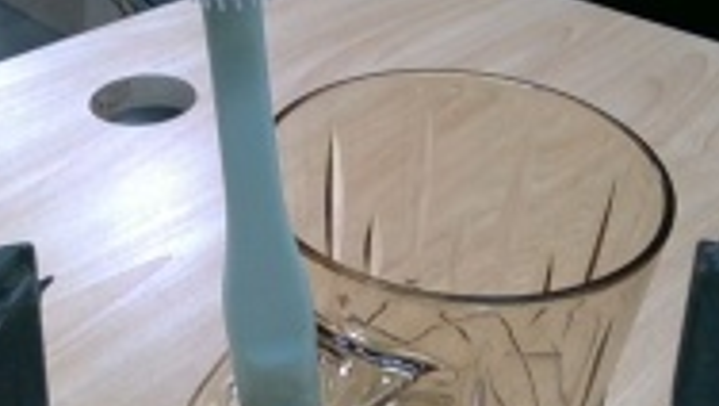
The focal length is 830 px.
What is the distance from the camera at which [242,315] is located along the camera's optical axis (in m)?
0.108

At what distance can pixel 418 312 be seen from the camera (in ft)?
0.421

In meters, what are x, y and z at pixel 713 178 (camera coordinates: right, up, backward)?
(0.138, 0.009, -0.344)

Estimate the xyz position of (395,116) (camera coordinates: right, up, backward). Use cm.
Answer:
(0.8, 1.9, -19.1)

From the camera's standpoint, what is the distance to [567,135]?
0.182m

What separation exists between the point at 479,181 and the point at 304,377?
0.313 ft

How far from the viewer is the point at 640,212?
0.164 meters

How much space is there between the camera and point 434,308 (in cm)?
12.7

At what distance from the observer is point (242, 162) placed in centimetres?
9.5

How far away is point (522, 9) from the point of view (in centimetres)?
48.2

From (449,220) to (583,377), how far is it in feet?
0.225

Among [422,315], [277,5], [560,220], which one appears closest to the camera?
[422,315]

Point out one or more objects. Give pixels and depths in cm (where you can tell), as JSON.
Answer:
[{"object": "amber cut-glass cup", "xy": [476, 358]}, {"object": "pale toothbrush", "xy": [246, 166], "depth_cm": 9.5}]

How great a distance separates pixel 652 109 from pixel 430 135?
0.228m

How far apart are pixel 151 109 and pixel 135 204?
0.076 meters

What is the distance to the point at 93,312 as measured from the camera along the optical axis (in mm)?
264

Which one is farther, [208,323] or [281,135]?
[208,323]

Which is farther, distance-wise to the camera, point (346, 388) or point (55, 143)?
point (55, 143)
